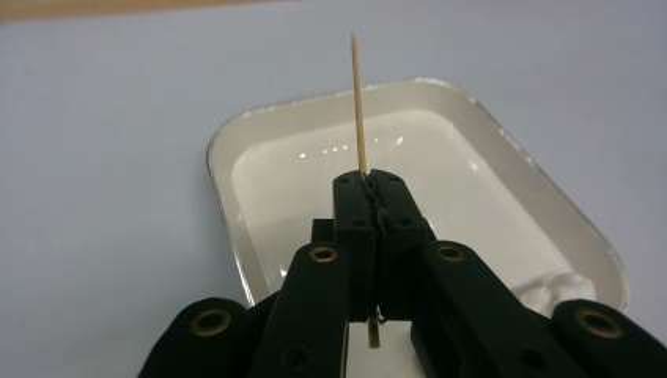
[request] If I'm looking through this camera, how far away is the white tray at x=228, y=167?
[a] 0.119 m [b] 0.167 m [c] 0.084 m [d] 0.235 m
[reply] [b]
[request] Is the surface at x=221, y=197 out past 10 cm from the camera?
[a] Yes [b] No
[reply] [a]
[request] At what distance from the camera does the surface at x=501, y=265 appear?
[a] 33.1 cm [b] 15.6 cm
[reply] [b]
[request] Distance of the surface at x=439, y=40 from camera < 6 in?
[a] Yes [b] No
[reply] [b]
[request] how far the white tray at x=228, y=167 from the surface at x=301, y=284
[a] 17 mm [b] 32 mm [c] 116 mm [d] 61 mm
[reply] [c]
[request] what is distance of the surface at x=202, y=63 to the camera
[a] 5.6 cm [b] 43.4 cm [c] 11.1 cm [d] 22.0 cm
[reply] [d]
